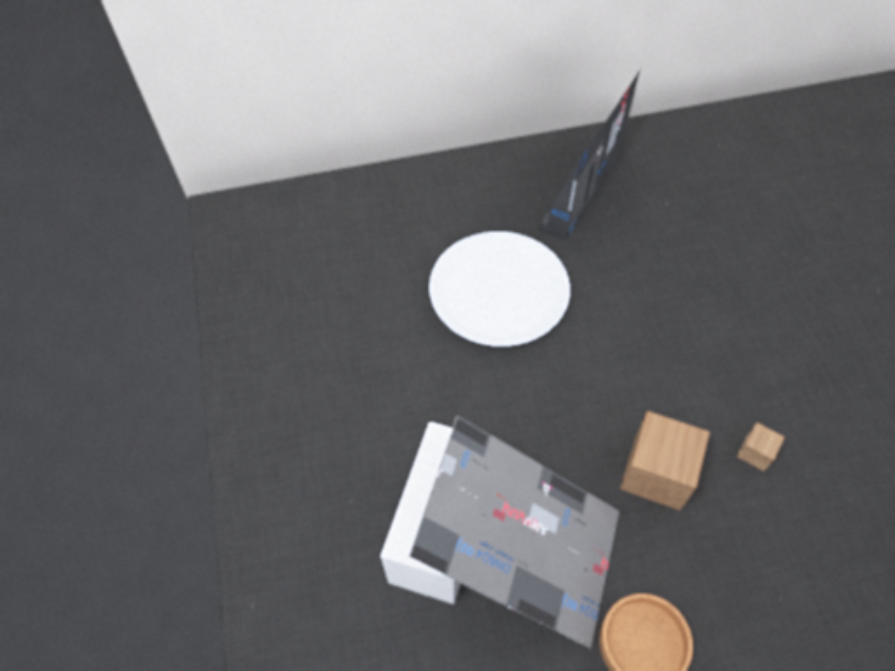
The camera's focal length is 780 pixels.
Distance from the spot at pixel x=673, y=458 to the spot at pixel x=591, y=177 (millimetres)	322 millimeters
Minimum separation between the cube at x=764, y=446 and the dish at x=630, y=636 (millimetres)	159 millimeters
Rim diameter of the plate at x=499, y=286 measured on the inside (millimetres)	136 millimeters
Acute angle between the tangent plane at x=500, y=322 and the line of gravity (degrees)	90°
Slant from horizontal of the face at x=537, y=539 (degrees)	34°
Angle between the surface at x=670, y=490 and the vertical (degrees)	0°
